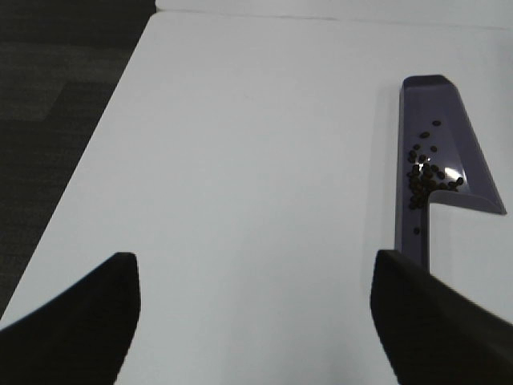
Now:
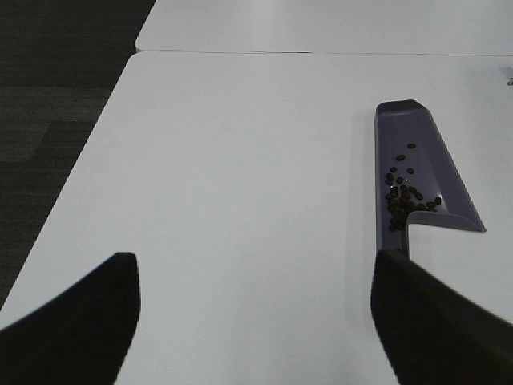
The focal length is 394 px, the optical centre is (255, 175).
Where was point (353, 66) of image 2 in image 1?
[379, 37]
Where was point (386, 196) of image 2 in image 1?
[408, 174]
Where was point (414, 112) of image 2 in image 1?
[441, 88]
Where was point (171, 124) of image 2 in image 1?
[191, 91]
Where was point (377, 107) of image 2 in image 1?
[404, 81]
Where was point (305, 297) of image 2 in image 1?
[321, 270]
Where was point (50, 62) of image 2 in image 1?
[65, 19]
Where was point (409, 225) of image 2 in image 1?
[430, 204]
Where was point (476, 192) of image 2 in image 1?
[500, 173]
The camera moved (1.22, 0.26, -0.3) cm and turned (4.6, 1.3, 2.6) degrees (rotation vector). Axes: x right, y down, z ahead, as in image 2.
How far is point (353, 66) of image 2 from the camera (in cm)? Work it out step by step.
In image 1: (379, 37)
Lens distortion: small
Without the rotation = (379, 37) rotated by (-4.6, -1.3, -2.6) degrees = (361, 67)
Parallax in x = 361 - 353 = 8 px, too small to triangulate
Depth: about 63.2 cm
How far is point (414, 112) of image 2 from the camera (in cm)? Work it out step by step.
In image 1: (441, 88)
Lens distortion: small
Without the rotation = (441, 88) rotated by (-4.6, -1.3, -2.6) degrees = (424, 113)
Parallax in x = 424 - 414 = 10 px
Pixels from centre = 424 - 255 = 169 px
Depth = (focal length * move right - pixels from centre * move ahead) / parallax = (394 * 1.22 - 169 * (-0.3)) / 10 = (480.68 - (-50.7)) / 10 = 531.38 / 10 = 53.1 cm
